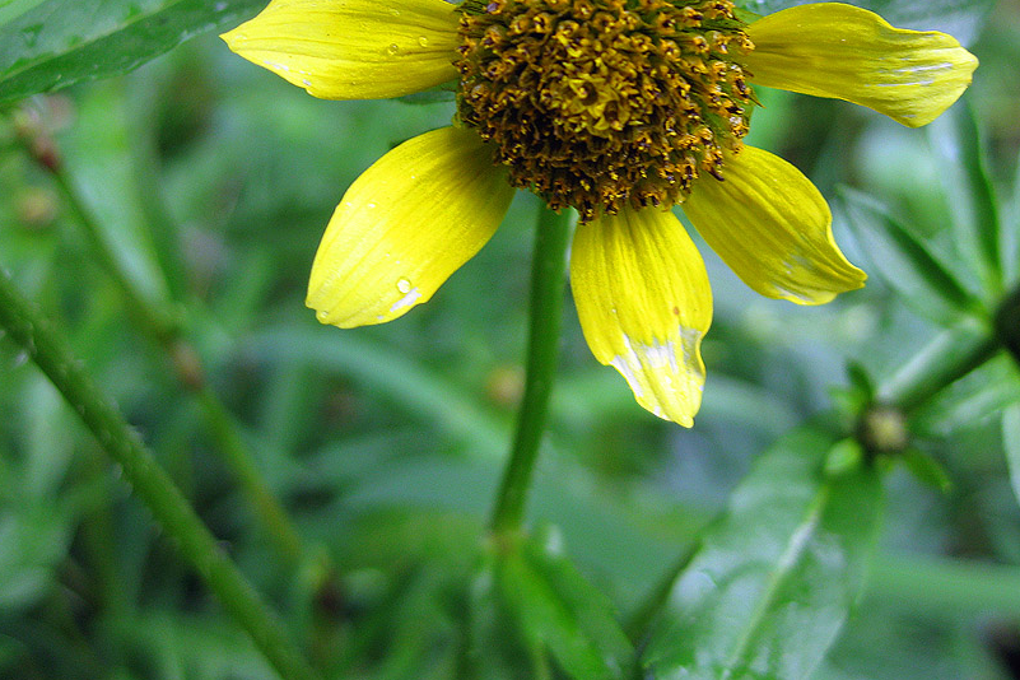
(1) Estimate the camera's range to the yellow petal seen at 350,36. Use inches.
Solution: around 3.1 inches
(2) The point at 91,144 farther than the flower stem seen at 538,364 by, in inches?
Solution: around 1.6 inches
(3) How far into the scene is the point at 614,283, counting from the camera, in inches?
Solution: around 3.3 inches
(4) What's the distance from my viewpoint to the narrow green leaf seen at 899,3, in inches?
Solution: around 3.3 inches
